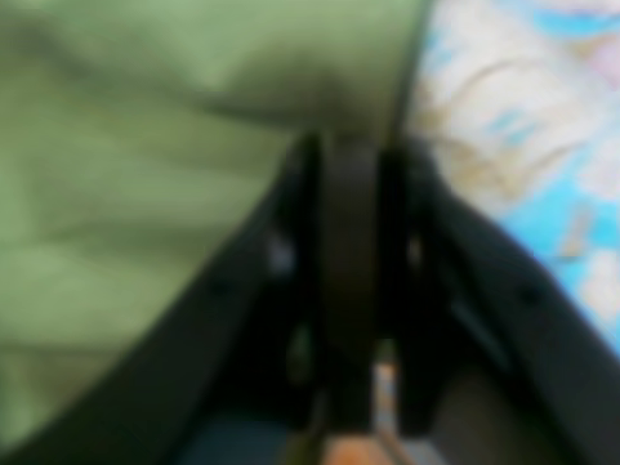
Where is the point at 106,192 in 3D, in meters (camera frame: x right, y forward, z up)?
(-0.052, 0.190, 0.011)

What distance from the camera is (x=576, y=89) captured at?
0.544 feet

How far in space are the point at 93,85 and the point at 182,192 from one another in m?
0.038

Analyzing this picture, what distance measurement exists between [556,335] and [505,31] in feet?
0.384

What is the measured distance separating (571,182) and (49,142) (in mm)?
137

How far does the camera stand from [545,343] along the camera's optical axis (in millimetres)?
74

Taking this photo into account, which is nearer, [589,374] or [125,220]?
[589,374]

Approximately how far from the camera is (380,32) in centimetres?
16.0

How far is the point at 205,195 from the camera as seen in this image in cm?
18.1

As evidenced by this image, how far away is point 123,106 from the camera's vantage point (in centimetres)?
18.8

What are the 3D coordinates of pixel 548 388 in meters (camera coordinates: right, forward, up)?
(0.024, 0.068, -0.015)

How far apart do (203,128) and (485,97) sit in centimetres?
7.1

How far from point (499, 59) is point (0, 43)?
0.438 ft

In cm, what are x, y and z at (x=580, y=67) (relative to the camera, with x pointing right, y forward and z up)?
(6.6, 16.5, 4.0)

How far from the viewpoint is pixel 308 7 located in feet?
0.538

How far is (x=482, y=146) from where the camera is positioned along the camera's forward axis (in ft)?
0.572

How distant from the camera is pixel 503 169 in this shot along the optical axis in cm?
17.3

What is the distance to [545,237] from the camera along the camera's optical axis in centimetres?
16.9
